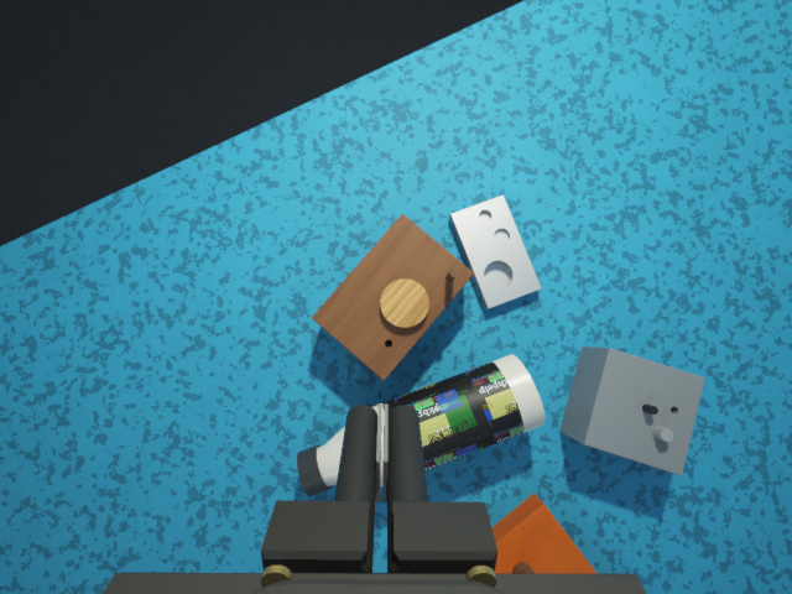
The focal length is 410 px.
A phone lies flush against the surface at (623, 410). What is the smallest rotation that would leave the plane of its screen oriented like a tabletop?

0°

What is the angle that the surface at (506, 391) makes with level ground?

19°

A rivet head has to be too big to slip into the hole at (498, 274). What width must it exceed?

2.2 centimetres

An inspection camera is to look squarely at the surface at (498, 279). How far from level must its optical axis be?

90°

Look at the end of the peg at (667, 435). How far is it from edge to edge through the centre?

0.8 centimetres

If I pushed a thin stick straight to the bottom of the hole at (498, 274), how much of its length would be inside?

0.8 centimetres

